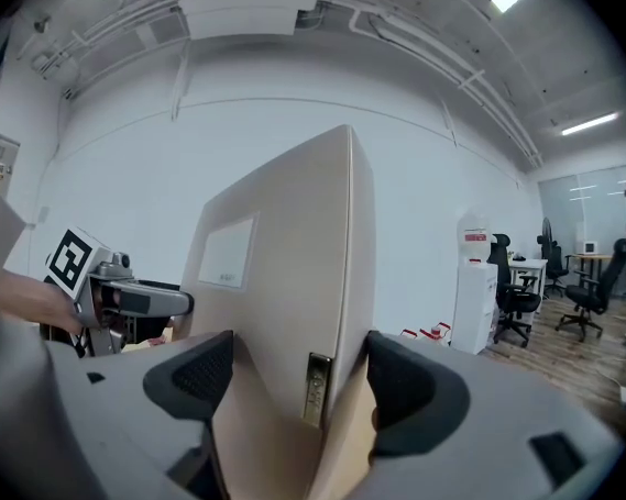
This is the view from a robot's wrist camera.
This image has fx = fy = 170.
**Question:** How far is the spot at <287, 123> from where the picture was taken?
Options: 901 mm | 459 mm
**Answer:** 901 mm

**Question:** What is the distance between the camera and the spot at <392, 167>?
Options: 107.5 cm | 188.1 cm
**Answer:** 107.5 cm

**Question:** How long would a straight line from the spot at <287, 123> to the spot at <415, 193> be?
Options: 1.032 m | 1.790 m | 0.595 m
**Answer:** 1.032 m

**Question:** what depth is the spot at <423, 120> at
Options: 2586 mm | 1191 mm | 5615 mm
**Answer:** 1191 mm

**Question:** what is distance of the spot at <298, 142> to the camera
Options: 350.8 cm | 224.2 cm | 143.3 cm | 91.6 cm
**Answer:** 91.6 cm

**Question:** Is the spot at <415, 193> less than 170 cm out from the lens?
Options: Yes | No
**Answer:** Yes

